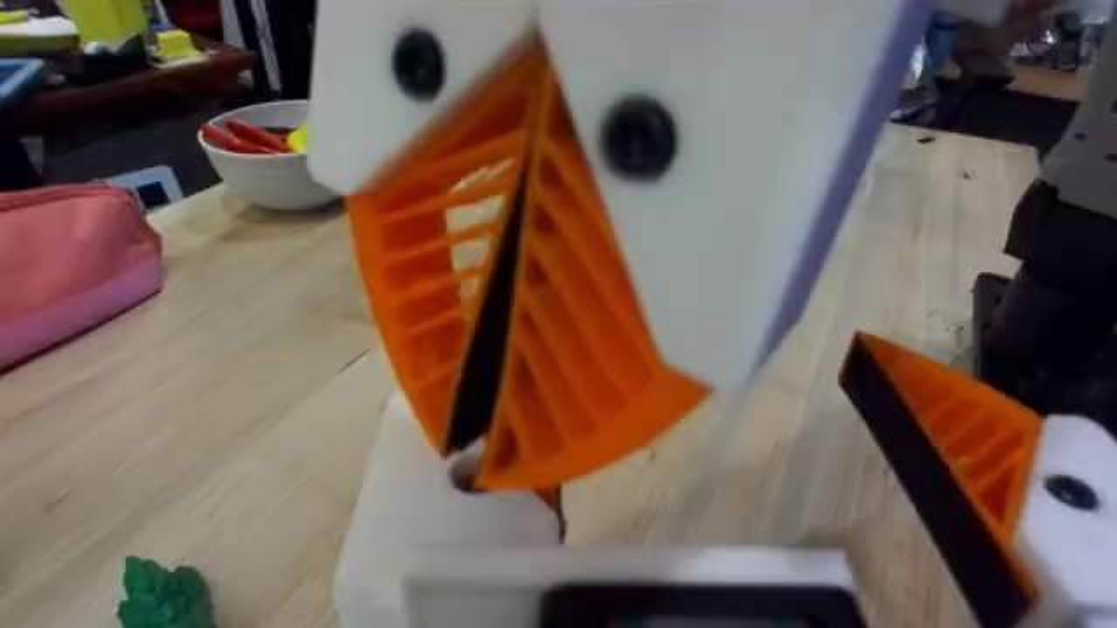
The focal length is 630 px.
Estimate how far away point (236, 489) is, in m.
0.349
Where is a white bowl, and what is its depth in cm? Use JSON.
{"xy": [271, 161], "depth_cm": 54.4}
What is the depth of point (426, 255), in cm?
14.3
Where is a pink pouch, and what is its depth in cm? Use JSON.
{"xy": [68, 262], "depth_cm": 44.2}
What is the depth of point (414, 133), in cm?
11.8
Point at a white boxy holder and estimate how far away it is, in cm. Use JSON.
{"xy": [418, 524], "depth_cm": 11.6}
